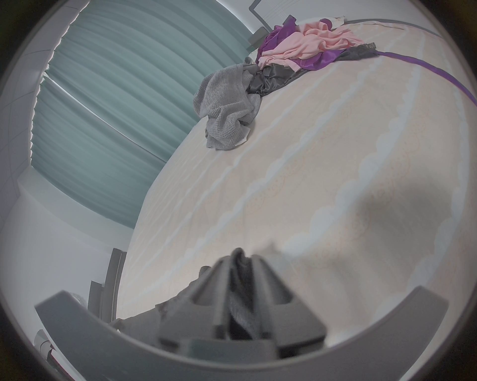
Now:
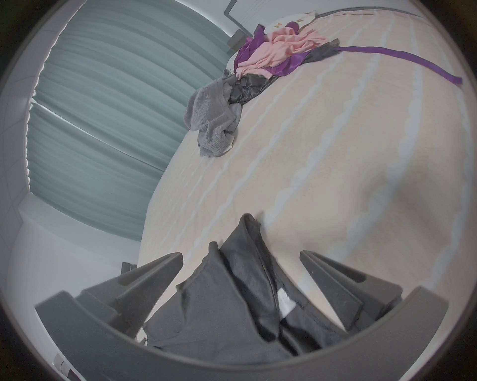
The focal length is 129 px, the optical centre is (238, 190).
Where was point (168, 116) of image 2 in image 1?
[178, 105]
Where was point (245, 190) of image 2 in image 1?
[263, 197]
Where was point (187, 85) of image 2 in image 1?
[202, 77]
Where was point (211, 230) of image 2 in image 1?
[207, 244]
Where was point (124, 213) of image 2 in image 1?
[122, 199]
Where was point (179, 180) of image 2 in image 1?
[179, 173]
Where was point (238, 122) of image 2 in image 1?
[256, 114]
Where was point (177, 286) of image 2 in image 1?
[157, 306]
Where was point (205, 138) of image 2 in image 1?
[216, 124]
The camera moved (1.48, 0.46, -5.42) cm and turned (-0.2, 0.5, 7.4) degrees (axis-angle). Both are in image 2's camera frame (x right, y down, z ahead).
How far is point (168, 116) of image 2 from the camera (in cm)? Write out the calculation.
Match in image 1: (178, 105)
Lens distortion: too large to triangulate
Estimated depth ≈ 114.3 cm
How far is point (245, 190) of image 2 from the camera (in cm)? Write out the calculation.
Match in image 1: (263, 197)
Lens distortion: small
With the camera's turn undone = (263, 197) rotated by (0.2, -0.5, -7.4) degrees = (262, 193)
Disparity in x = 262 − 245 = 17 px
Pixels from centre = 262 − 238 = 24 px
Depth = (focal length × move right − pixels from centre × move ahead) / disparity = (129 × 1.48 − 24 × (-5.42)) / 17 = (190.92 − (-130.08)) / 17 = 321 / 17 = 18.9 cm
